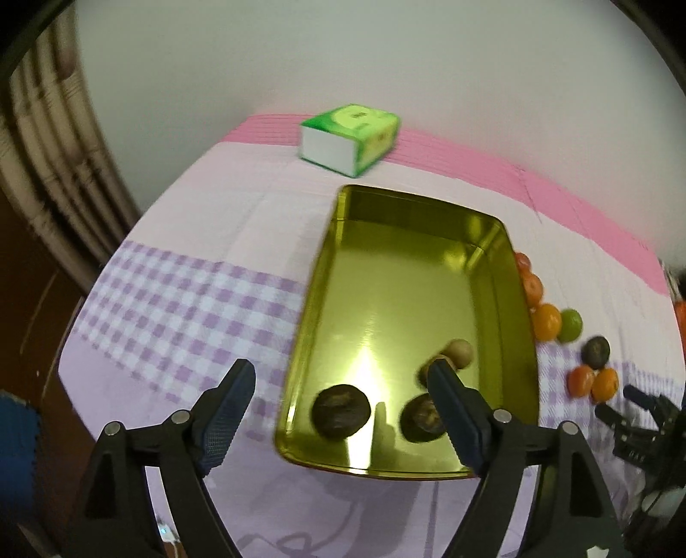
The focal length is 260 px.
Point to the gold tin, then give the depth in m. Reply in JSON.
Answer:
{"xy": [386, 301], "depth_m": 0.228}

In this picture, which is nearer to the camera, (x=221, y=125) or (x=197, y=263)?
(x=197, y=263)

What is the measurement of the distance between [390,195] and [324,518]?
0.279 meters

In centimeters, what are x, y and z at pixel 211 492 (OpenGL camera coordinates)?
(-9.6, -14.7, -13.5)

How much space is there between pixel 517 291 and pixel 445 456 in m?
0.150

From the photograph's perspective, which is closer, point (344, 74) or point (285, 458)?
point (285, 458)

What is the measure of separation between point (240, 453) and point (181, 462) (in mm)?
130

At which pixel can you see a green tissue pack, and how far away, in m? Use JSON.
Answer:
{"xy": [350, 137], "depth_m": 0.283}

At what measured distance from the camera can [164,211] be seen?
0.283m

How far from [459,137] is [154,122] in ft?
2.538

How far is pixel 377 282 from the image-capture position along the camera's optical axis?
0.237 metres

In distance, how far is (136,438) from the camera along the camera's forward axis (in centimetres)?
5.4

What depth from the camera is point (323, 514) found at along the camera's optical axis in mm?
135

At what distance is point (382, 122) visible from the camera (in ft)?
1.023

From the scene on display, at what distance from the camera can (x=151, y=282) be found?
0.740ft

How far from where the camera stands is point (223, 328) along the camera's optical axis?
0.206 metres

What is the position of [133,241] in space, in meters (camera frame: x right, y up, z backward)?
(-0.262, 0.064, -0.253)

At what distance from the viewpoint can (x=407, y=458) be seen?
0.160 metres

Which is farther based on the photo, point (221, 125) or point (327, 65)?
point (221, 125)
